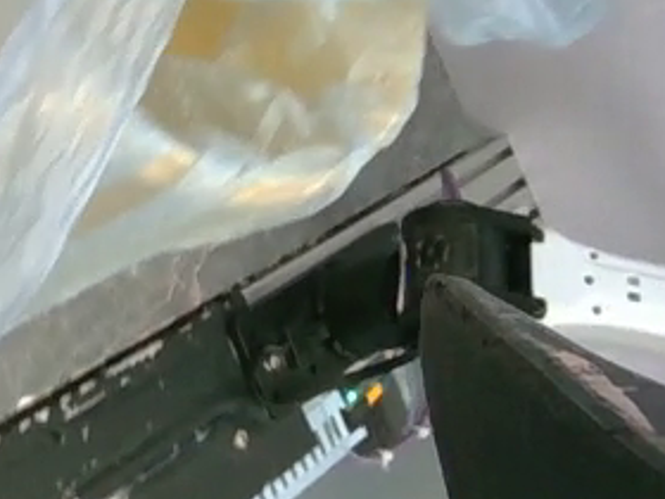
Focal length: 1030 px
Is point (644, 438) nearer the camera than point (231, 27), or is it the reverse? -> Point (644, 438).
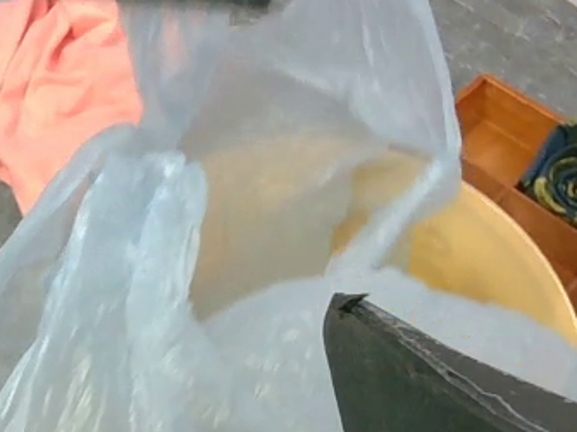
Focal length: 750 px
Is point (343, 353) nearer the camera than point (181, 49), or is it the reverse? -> Point (343, 353).
